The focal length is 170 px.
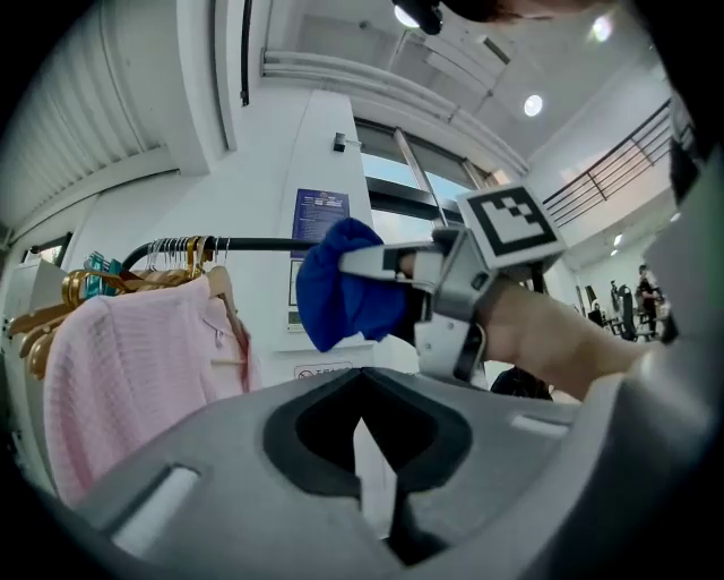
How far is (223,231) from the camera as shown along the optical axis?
667mm

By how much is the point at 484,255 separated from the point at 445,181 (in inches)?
116.90

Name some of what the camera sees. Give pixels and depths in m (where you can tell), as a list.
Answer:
- hangers (230, 304)
- cloth (338, 298): 0.169 m

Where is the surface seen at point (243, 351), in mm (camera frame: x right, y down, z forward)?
(-252, 138, 310)

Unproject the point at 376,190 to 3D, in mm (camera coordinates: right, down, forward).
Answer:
(128, -851, 1386)

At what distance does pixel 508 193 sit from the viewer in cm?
9.4

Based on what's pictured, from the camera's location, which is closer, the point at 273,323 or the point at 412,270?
the point at 412,270

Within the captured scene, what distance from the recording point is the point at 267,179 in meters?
0.83

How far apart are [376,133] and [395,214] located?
1892 millimetres

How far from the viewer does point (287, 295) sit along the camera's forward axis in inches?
26.49

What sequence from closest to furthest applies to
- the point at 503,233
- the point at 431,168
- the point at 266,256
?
the point at 503,233, the point at 266,256, the point at 431,168

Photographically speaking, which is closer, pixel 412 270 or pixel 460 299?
pixel 460 299

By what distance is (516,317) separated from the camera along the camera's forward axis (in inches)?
3.86

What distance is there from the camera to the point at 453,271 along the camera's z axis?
10.5 centimetres

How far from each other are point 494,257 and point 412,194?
175.2 centimetres

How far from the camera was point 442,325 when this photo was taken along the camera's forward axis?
0.12 meters

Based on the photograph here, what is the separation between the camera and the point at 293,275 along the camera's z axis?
706 millimetres

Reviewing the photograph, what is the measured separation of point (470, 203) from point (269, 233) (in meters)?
0.83
